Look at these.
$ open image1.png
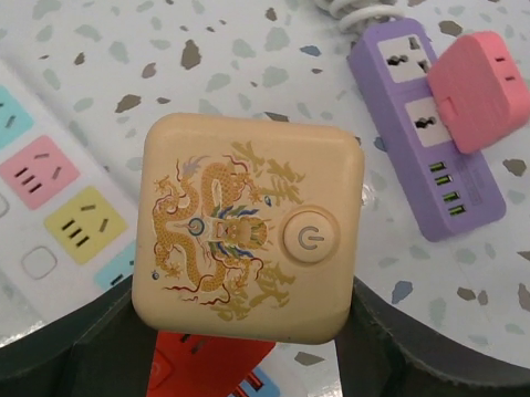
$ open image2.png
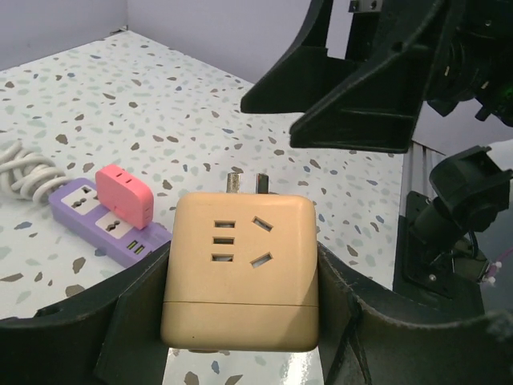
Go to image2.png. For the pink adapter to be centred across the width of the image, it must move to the right.
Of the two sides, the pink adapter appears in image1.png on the right.
